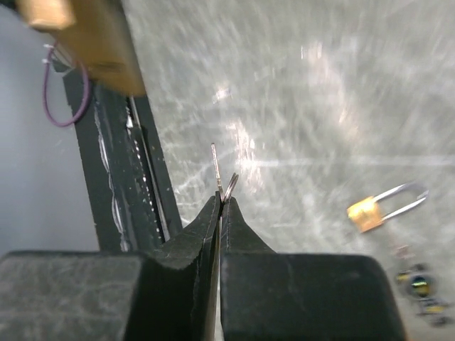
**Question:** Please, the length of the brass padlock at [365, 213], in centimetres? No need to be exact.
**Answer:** 8 cm

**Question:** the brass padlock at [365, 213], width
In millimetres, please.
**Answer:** 25 mm

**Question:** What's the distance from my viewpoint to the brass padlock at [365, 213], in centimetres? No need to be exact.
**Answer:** 29 cm

